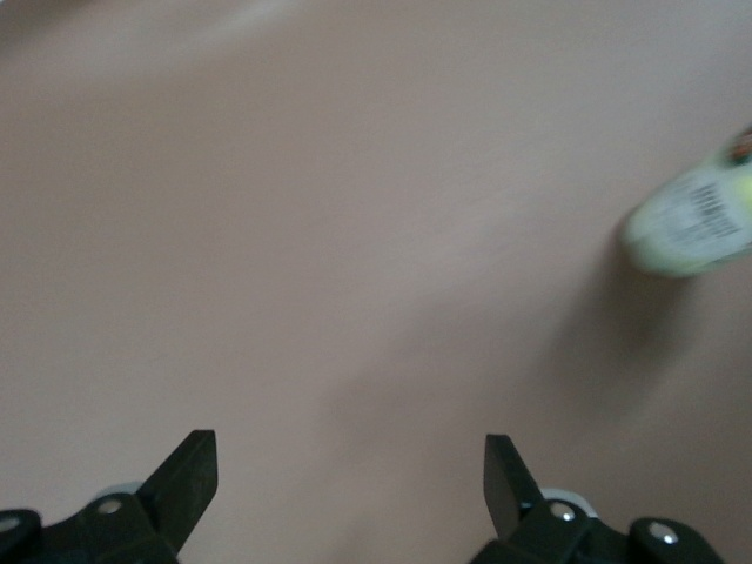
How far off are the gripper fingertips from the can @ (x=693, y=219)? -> Approximately 276 millimeters.
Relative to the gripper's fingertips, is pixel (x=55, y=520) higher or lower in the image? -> Lower.
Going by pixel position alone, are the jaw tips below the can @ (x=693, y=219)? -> Yes.
